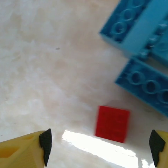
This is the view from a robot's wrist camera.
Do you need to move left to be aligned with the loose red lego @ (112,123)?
no
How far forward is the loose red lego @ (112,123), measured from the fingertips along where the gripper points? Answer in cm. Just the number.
3.8
